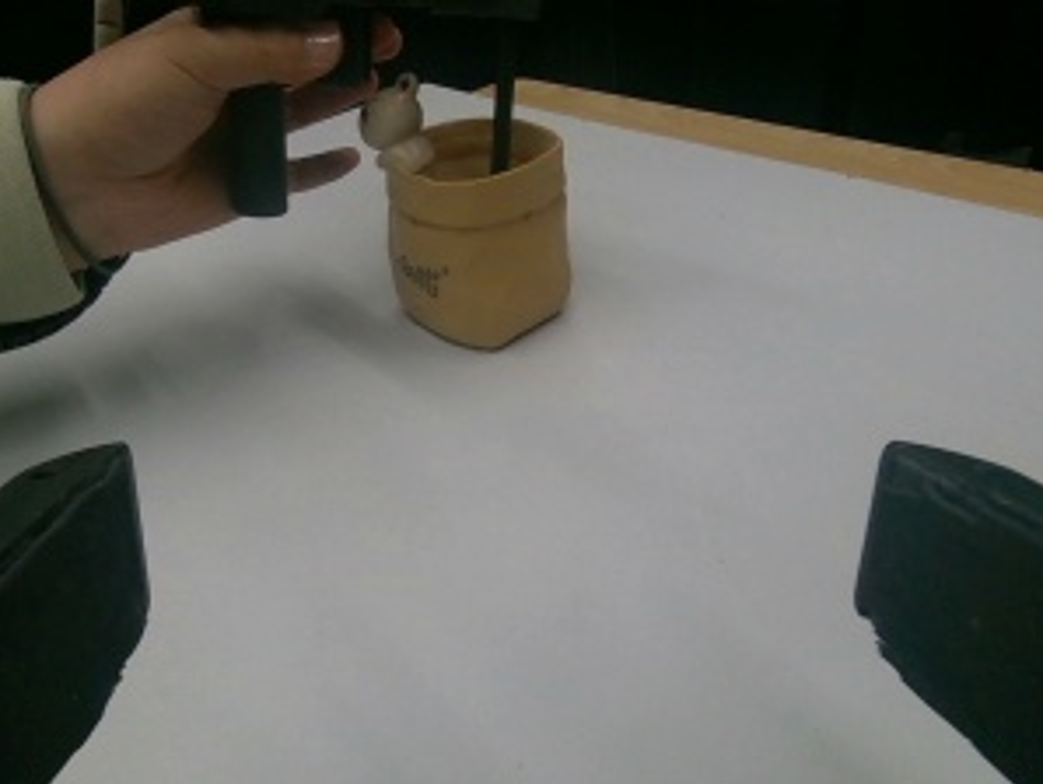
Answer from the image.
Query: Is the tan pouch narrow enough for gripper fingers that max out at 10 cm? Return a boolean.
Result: true
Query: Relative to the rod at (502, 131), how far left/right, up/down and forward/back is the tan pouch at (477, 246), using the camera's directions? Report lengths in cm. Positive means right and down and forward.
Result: -1.1, +5.1, -1.2
